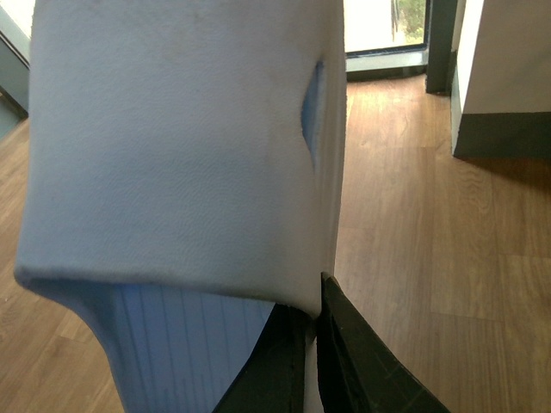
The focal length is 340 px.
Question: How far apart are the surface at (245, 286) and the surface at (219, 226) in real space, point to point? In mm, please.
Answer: roughly 13 millimetres

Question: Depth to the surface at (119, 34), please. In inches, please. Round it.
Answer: Roughly 3 inches from the viewpoint.

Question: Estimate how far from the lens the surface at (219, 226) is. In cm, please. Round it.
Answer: Maybe 6 centimetres.

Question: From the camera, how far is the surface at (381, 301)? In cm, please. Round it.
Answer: Depth: 56 centimetres.

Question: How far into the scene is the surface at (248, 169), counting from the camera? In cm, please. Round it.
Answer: I'd estimate 7 centimetres.

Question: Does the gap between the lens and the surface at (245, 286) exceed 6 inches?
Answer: nope

